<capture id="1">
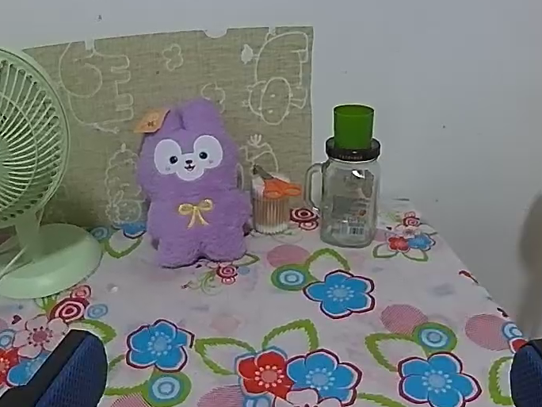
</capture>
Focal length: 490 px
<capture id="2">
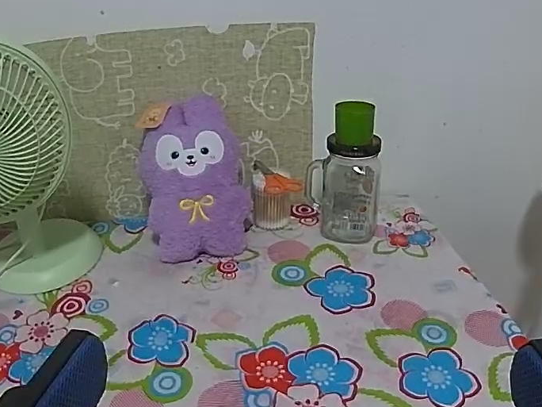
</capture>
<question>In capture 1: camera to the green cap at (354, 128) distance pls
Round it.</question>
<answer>61 cm</answer>
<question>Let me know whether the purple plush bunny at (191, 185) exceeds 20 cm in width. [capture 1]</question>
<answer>no</answer>
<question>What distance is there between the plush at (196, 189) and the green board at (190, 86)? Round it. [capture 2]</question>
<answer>17 cm</answer>
